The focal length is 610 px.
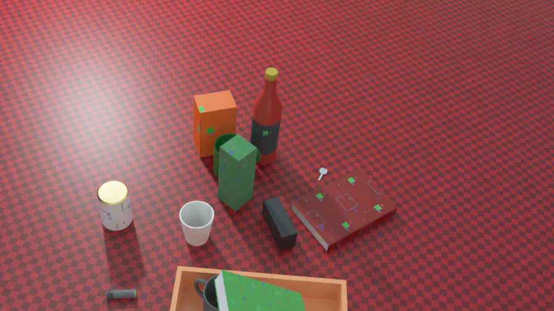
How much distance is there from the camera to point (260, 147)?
1.657m

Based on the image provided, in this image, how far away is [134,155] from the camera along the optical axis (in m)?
1.682

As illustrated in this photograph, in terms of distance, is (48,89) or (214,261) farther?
(48,89)

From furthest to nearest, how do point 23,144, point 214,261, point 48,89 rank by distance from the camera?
1. point 48,89
2. point 23,144
3. point 214,261

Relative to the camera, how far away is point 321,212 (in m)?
1.571

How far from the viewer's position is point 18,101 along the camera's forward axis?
5.846 feet

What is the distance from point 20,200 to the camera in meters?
1.545

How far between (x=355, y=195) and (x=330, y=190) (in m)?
0.066

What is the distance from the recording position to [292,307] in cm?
130.8

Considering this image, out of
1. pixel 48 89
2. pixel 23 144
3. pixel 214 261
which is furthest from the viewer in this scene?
pixel 48 89

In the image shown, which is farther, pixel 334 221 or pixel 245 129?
pixel 245 129

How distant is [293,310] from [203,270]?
223 millimetres

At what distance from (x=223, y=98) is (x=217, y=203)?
0.278 metres

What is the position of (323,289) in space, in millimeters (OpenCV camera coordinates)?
(106, 305, 1400)

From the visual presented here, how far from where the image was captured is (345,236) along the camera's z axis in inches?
60.15

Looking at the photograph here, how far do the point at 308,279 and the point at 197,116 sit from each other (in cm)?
52.8

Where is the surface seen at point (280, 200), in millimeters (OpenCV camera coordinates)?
(9, 114, 1549)

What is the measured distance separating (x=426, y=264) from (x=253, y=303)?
508 mm

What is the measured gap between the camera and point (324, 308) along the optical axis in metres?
1.416

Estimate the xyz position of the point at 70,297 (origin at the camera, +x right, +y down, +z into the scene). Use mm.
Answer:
(-464, 319, 1378)

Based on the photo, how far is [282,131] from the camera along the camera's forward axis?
1.801 metres

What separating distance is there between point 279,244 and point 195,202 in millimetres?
228
